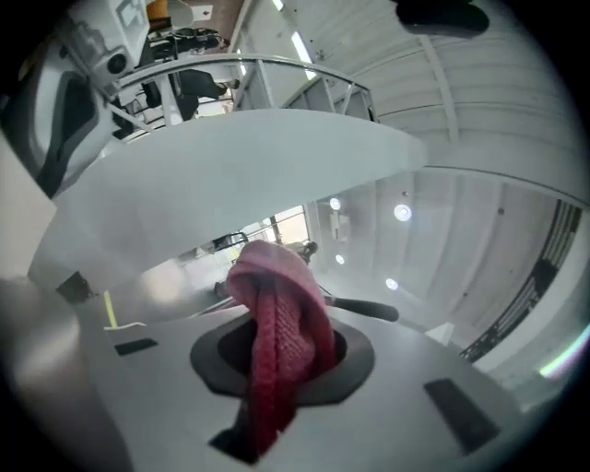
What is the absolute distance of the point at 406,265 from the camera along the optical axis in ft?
15.87

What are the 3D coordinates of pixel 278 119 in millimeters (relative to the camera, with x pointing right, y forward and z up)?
(-35, 311, 310)

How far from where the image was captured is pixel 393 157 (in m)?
0.62

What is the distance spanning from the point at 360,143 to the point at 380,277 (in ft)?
24.35

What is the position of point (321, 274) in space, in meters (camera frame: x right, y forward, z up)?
(1.702, 7.848, -2.294)

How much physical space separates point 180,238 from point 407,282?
7431 millimetres

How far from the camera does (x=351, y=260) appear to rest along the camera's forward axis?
7262 mm

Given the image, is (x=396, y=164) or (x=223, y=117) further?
(x=396, y=164)

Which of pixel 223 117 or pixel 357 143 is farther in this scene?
pixel 357 143

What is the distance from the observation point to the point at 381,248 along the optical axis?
5.60m

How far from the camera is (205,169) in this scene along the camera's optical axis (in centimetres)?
27.2

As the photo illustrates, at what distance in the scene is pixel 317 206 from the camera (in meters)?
7.30

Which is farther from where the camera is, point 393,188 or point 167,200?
point 393,188

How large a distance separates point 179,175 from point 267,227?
673.8 cm

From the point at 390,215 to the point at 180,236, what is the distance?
609.8cm

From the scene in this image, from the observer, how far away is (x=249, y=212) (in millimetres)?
355

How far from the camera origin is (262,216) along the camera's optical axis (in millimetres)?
375
